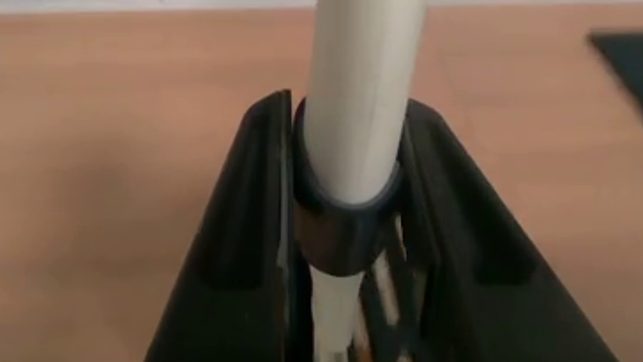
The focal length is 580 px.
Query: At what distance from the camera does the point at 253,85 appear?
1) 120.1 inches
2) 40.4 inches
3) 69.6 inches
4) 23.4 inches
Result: 4)
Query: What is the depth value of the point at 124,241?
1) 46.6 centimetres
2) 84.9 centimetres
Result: 1)
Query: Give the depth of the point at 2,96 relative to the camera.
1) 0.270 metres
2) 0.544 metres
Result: 2)
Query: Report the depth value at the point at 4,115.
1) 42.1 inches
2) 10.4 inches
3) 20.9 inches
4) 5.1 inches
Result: 3)
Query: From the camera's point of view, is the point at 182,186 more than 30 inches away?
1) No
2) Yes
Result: 1)
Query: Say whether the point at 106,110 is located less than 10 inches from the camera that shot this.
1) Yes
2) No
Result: 2)
